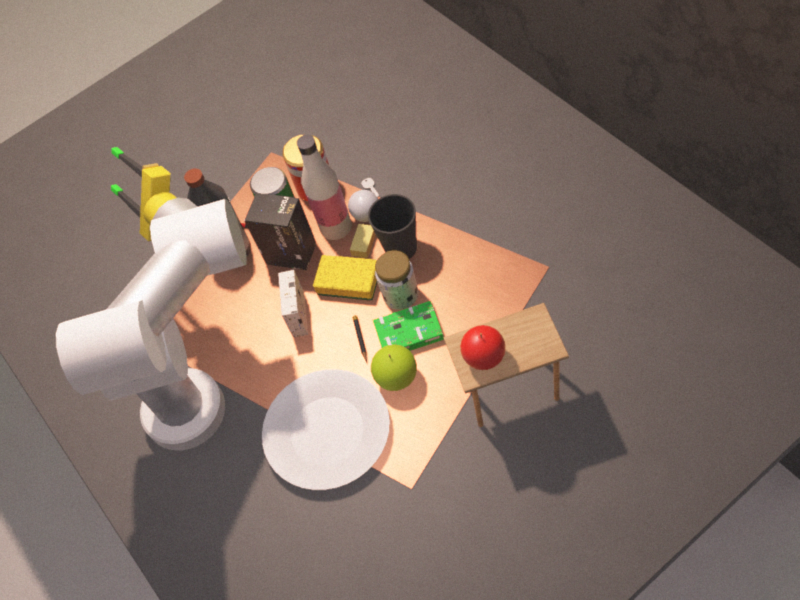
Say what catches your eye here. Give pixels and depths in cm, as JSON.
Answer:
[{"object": "box", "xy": [409, 327], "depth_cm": 151.8}, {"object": "pencil", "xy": [360, 337], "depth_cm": 153.5}]

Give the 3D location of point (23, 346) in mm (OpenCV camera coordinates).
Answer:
(-669, 83, 1643)

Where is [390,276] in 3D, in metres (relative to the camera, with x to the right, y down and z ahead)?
(-0.015, -0.038, 1.484)

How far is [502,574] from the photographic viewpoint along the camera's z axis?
130.8 centimetres

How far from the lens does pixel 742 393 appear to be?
1.395 metres

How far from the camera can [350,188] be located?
1717 millimetres

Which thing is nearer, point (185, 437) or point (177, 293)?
point (177, 293)

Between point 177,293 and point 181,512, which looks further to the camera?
point 181,512

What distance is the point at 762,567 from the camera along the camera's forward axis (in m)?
1.865

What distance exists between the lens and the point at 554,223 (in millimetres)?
1609

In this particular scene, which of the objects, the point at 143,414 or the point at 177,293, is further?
the point at 143,414

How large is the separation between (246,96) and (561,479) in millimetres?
1019

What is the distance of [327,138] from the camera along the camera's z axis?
5.884 ft

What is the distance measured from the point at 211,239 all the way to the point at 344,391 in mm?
340

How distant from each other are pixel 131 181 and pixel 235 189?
0.220m

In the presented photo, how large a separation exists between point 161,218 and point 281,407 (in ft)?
1.175

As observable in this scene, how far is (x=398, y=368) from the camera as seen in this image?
143.2cm

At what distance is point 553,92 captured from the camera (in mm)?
1764
